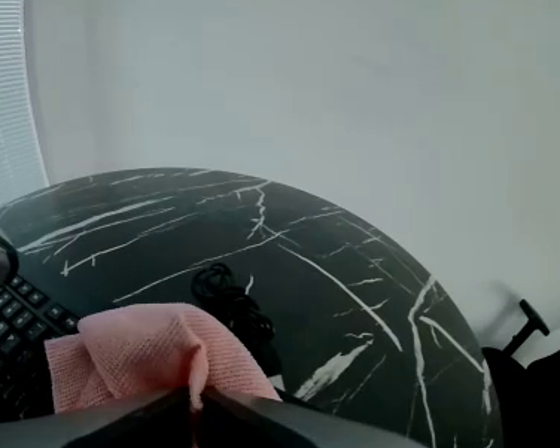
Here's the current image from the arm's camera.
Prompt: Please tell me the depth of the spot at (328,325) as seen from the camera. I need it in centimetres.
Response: 19.1

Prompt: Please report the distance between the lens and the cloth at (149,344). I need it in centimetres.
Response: 8.2

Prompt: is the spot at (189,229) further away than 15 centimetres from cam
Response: Yes.

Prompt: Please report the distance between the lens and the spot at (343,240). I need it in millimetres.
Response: 349

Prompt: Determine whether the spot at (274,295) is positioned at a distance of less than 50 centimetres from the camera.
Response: Yes.

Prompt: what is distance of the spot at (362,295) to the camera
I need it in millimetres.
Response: 243

